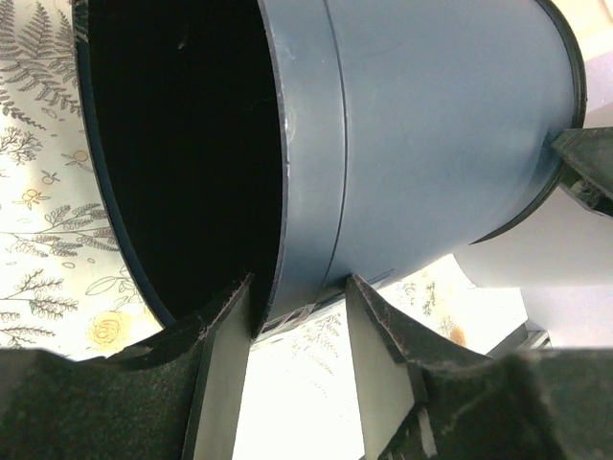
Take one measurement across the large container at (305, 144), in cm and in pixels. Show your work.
Real span ≈ 28.4 cm
Edge pixels: (95, 163), (559, 163)
Span in the image = 559 − 95 = 464 px
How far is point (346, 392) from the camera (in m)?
0.358
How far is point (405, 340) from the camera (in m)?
0.082
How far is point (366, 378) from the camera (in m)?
0.101
